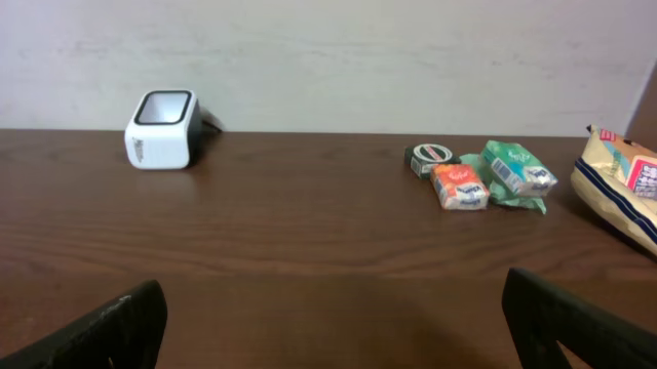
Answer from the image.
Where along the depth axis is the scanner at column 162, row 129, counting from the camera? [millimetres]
About 472 mm.
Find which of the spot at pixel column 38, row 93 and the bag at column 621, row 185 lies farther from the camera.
The farther one is the spot at pixel column 38, row 93.
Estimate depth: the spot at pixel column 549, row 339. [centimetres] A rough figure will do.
Close to 8 cm.
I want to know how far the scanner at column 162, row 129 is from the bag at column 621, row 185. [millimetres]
Best guess: 571 mm.
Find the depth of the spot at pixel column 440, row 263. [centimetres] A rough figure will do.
The spot at pixel column 440, row 263 sits about 34 cm away.
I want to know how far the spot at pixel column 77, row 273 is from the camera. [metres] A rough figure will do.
Its depth is about 0.32 m.
